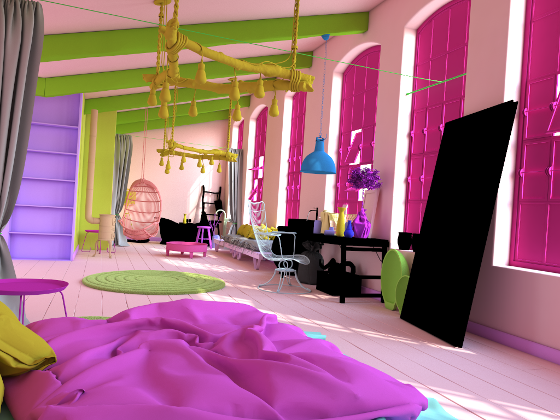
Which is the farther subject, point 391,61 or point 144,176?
point 144,176

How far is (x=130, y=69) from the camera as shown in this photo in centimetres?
796

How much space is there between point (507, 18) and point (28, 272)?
22.1 feet

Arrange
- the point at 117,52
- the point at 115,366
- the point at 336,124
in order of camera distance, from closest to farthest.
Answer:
1. the point at 115,366
2. the point at 117,52
3. the point at 336,124

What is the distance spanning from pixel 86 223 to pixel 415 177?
7.40 meters

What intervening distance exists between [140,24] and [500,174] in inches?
176

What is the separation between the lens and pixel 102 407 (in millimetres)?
1560

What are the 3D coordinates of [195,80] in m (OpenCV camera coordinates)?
(-0.72, -1.16, 4.14)

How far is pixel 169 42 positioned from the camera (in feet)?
13.0

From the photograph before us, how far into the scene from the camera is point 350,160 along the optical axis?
25.3 ft

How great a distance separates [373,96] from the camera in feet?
24.1

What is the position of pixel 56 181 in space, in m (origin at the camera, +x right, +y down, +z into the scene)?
(-3.94, -0.61, 8.56)

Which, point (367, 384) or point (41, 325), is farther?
point (41, 325)

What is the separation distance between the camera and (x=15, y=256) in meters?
8.37

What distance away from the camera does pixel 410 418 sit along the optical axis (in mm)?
2187

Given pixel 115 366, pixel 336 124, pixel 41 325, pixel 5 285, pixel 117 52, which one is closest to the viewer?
pixel 115 366

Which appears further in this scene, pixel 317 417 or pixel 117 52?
pixel 117 52

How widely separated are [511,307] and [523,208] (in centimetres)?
96

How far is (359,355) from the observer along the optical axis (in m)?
3.80

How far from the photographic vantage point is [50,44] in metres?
5.71

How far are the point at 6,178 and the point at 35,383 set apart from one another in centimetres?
267

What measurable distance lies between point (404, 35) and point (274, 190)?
198 inches

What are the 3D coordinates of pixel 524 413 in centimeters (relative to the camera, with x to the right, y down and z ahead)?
(143, 116, 284)
